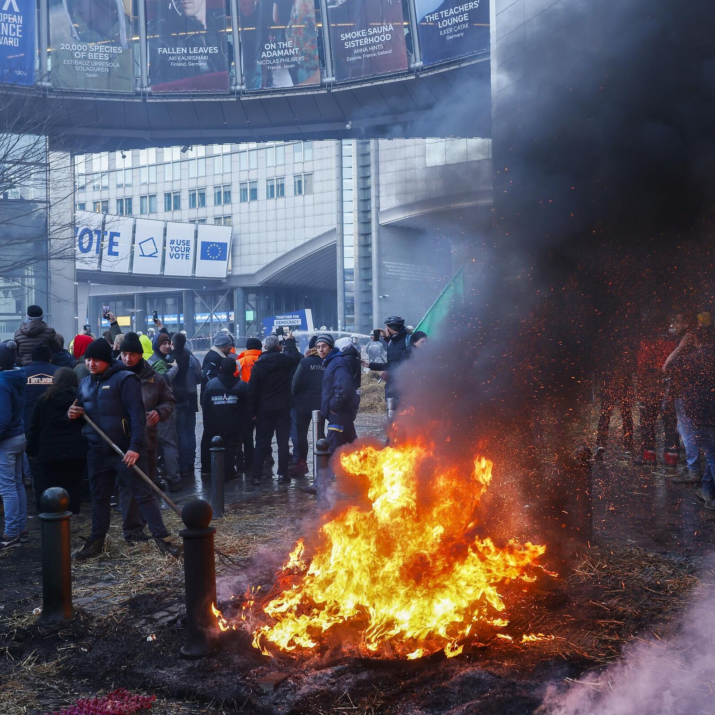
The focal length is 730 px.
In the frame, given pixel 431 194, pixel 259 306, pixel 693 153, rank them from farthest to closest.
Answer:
pixel 259 306 → pixel 431 194 → pixel 693 153

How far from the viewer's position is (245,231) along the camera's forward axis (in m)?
46.6

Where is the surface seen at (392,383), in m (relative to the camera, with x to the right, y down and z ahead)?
(0.48, 0.37, 10.30)

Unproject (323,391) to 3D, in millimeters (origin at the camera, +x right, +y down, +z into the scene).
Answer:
(-428, 417, 9120)

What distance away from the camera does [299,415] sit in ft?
33.8

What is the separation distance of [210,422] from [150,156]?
46979 millimetres

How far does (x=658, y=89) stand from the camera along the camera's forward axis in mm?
5958

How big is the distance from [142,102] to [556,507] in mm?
24468

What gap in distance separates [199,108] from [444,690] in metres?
26.1

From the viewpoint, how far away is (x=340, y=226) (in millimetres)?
33456

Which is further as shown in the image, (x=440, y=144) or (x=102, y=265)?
(x=102, y=265)

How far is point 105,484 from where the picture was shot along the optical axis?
6323mm

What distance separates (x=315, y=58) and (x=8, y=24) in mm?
10168

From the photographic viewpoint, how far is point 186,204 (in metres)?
50.5

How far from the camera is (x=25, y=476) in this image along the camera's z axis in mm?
9045

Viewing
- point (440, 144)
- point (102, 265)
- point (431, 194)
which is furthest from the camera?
point (102, 265)

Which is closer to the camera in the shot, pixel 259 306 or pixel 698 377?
pixel 698 377

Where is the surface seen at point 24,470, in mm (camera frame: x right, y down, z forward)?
(-4201, 1422, 9127)

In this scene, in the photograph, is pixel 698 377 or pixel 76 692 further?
pixel 698 377

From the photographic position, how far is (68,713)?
3.61 meters

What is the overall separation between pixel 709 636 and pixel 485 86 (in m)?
19.1

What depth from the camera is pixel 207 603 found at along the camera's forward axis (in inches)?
169

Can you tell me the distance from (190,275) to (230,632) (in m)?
36.1
